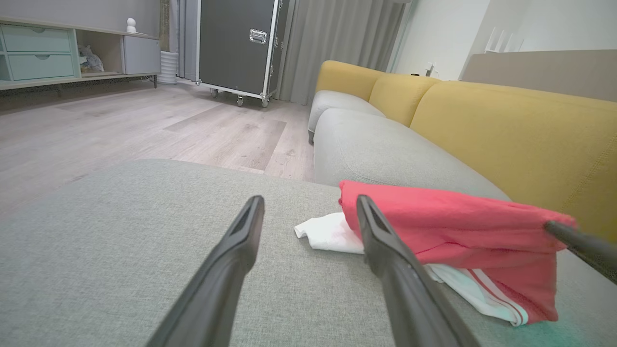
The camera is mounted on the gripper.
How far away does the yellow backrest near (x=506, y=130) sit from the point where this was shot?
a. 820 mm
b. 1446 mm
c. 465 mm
a
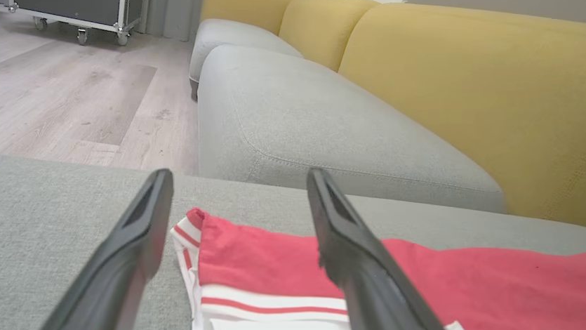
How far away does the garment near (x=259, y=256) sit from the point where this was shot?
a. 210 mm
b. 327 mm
a
